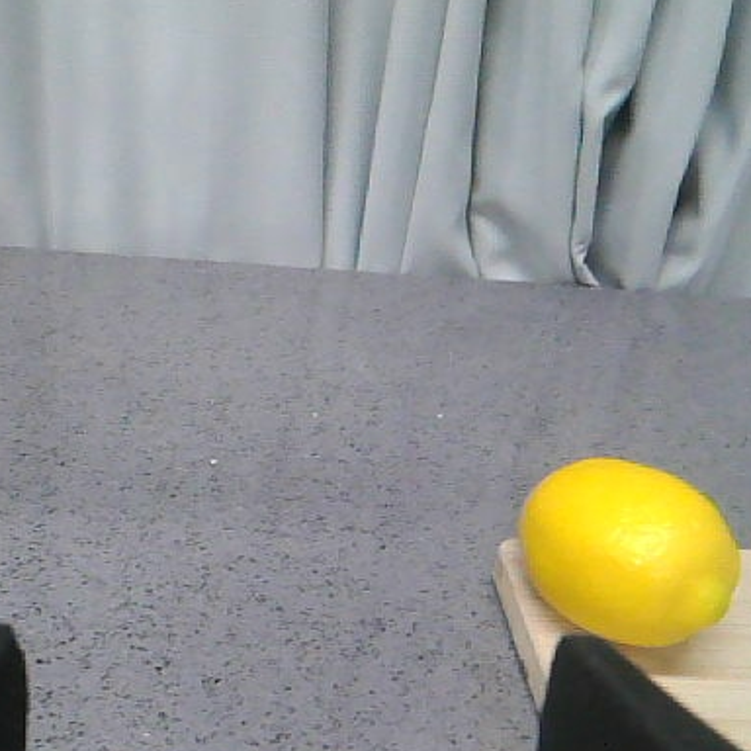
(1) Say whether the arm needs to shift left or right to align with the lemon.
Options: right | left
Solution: right
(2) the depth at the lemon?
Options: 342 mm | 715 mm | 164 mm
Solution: 342 mm
